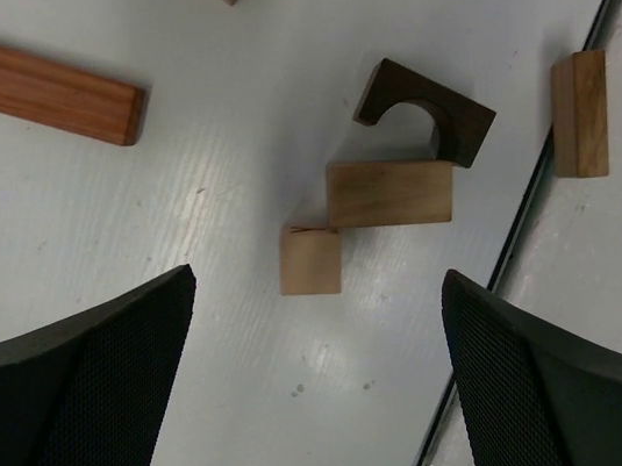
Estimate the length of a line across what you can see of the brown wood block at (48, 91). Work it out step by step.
Physical span ≈ 2.9 cm
Opposite edges: (40, 122), (56, 63)
Span in the image = √((56 − 40)² + (122 − 63)²) = 61 px
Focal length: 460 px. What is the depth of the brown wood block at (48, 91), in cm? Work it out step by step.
Depth = focal length × physical span / span in the image = 460 × 2.9 / 61 = 21.9 cm
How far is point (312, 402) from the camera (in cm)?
26.7
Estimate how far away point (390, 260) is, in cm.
25.4
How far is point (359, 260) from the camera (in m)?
0.253
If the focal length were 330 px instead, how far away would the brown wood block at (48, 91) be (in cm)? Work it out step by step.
Depth = focal length × physical span / span in the image = 330 × 2.9 / 61 = 15.7 cm
